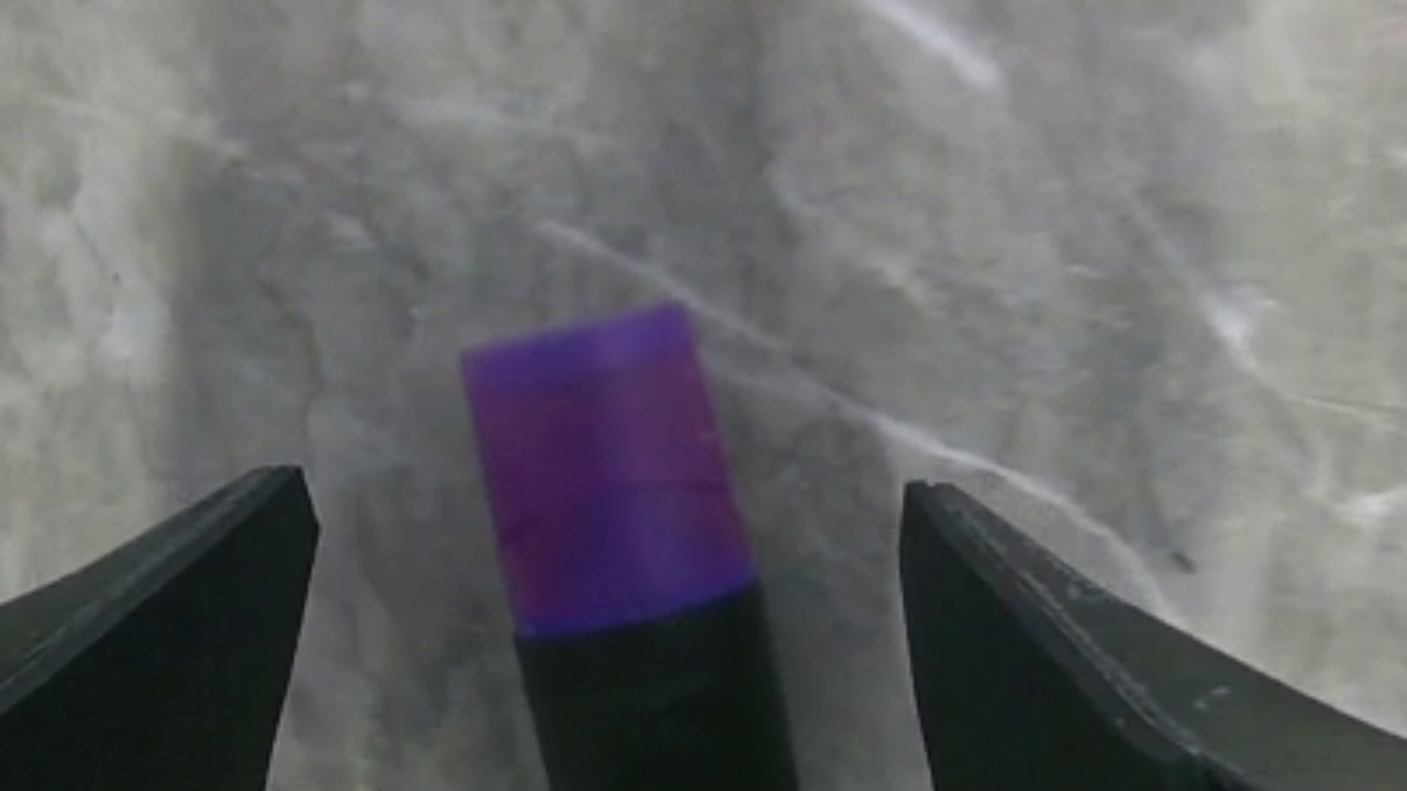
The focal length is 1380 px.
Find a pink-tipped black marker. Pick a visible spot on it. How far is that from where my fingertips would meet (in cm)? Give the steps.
Where the fingertips would meet: pixel (602, 508), depth ≈ 14.9 cm
Pink-tipped black marker: pixel (642, 635), depth ≈ 14.5 cm
Ahead = object depth - fingertip depth = 14.5 - 14.9 = -0.4 cm
Right of the fingertips ≈ 0.4 cm
Down from the fingertips ≈ 1.3 cm
Straight-line distance = √(ahead² + right² + down²) = √((-0.4)² + 0.4² + 1.3²) = 1.4 cm
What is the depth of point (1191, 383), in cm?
16.7
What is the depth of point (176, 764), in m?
0.108
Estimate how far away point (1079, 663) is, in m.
0.092
